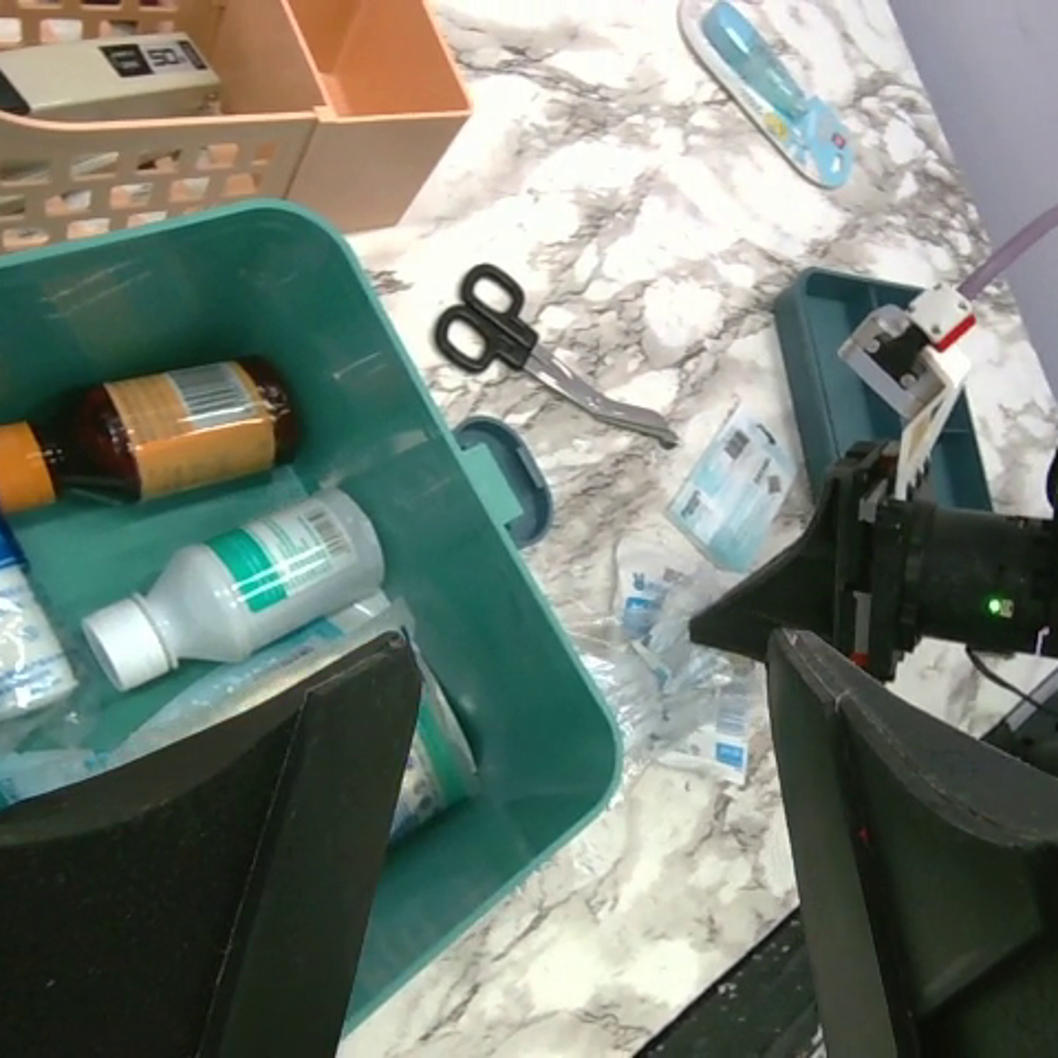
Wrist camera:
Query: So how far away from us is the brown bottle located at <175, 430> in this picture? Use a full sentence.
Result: The brown bottle located at <175, 430> sits 11.8 in from the camera.
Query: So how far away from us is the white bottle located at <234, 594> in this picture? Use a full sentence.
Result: The white bottle located at <234, 594> sits 11.7 in from the camera.
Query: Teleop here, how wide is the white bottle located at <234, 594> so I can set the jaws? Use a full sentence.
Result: The estimated width of the white bottle located at <234, 594> is 1.6 in.
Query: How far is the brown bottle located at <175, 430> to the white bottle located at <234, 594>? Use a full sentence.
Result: The brown bottle located at <175, 430> and the white bottle located at <234, 594> are 2.4 in apart.
